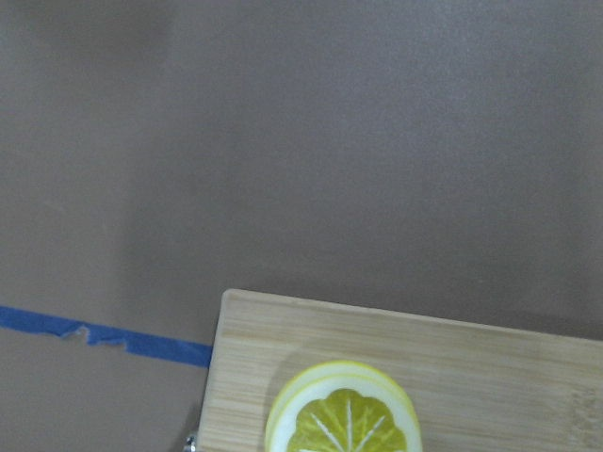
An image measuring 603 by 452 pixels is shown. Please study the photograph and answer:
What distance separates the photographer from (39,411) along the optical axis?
204 millimetres

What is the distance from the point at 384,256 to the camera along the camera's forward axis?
0.21 meters

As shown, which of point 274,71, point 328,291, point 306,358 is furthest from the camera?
point 274,71

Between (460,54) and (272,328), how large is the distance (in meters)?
0.17

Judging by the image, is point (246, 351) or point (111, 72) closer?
point (246, 351)

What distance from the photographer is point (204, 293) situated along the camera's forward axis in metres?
0.21

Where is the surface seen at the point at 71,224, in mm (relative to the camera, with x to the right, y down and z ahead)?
(-116, 0, 219)

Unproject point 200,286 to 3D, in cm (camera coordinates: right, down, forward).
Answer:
(-5.0, 3.0, 21.1)

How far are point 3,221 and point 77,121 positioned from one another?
0.207ft

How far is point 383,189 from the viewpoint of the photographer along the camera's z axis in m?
0.22

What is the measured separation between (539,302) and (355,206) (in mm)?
97

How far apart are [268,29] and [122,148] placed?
0.10 meters

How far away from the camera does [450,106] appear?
22.2cm

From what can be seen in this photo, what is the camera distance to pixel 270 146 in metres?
0.22

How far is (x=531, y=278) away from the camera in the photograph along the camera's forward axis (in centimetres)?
20.6

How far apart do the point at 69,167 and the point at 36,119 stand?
0.03 metres

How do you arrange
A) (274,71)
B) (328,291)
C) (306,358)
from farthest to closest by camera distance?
(274,71), (328,291), (306,358)

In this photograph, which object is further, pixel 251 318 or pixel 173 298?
pixel 173 298

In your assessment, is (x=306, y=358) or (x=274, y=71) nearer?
(x=306, y=358)

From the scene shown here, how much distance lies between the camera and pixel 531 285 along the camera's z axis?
20.5 cm

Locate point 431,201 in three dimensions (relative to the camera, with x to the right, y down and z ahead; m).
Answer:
(0.063, -0.012, 0.214)

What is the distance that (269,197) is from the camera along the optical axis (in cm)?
21.8

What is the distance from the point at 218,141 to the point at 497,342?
6.33 inches
